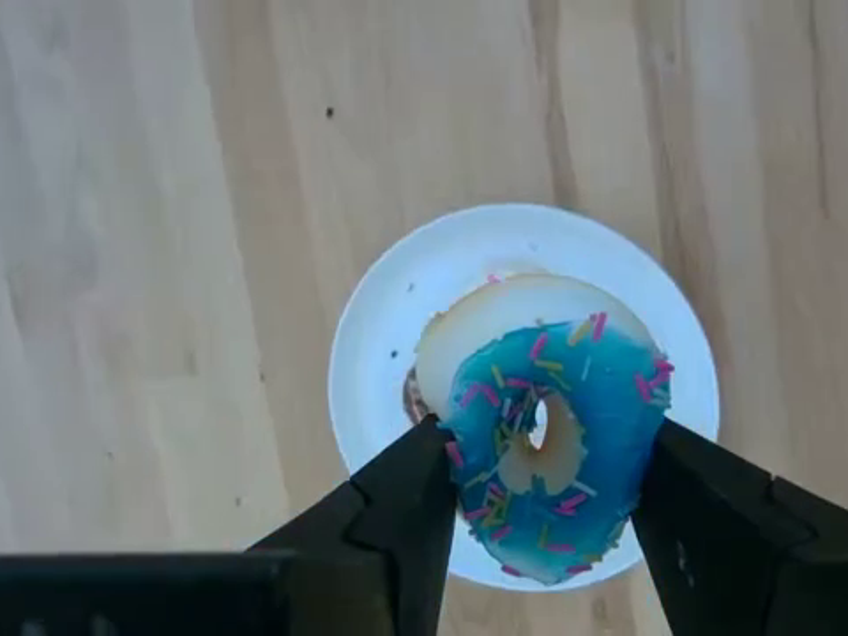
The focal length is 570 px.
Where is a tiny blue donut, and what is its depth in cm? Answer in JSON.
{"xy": [537, 341], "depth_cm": 8.9}
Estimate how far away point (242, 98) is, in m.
0.32
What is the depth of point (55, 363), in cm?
38.0
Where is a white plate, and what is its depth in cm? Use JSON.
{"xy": [509, 237], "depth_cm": 28.2}
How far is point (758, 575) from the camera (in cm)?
6.1
